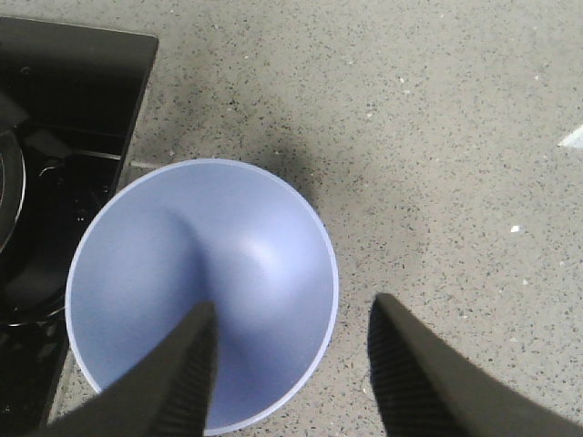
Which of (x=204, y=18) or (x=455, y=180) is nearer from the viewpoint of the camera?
(x=455, y=180)

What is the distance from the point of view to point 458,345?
11.82 inches

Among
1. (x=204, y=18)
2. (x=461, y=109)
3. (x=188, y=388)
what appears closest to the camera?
(x=188, y=388)

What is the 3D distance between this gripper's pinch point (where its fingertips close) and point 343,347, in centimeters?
19.7

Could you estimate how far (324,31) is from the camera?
0.375 meters

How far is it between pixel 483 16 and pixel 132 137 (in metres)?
0.304

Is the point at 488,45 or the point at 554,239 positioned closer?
the point at 554,239

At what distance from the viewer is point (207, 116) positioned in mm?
355

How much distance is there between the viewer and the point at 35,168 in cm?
34.1

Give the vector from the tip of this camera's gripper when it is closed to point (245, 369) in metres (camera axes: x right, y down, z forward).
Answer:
(-0.030, 0.062, 0.146)

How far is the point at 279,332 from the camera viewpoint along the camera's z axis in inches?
11.02

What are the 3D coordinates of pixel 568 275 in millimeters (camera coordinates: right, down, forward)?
(190, 46, 312)

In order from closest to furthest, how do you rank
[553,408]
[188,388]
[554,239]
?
[188,388], [553,408], [554,239]

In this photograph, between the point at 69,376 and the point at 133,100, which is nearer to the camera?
the point at 69,376

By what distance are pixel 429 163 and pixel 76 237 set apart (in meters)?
0.266

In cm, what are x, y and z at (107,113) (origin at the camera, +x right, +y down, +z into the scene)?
(-14.7, -7.5, 35.3)

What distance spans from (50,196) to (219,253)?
5.39 inches

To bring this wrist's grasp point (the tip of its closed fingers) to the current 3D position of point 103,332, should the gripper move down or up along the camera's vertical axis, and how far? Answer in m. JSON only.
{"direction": "down", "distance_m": 0.037}

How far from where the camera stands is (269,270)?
0.306 meters

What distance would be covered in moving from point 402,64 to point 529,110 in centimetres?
10.5

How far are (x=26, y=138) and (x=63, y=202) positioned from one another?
0.063m

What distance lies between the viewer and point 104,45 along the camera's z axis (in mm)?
371

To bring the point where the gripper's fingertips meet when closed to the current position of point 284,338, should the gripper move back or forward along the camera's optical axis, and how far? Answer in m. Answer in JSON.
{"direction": "forward", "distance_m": 0.153}

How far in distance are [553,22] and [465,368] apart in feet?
1.284

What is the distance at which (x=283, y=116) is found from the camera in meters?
0.353

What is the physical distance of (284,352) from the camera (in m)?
0.259

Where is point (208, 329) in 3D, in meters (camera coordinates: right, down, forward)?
(-0.019, 0.027, 0.099)
